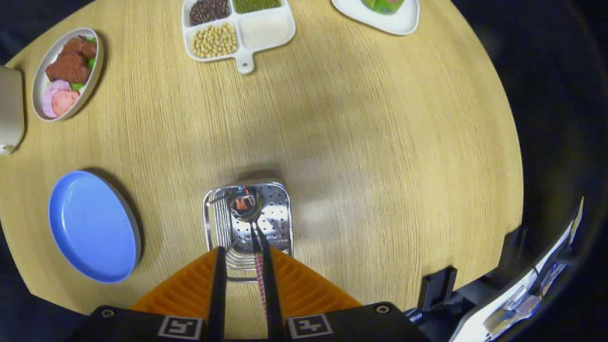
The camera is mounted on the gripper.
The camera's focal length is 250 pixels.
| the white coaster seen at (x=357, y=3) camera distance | 295 millimeters. |
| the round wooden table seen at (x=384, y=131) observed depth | 299 millimeters. |
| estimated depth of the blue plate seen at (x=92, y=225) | 280 millimeters. |
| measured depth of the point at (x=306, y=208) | 299 millimeters. |
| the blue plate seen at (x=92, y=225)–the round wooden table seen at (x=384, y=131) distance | 439 millimeters. |
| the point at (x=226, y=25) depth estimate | 280 millimeters. |
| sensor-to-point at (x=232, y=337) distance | 301 millimeters. |
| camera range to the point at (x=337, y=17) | 295 millimeters. |
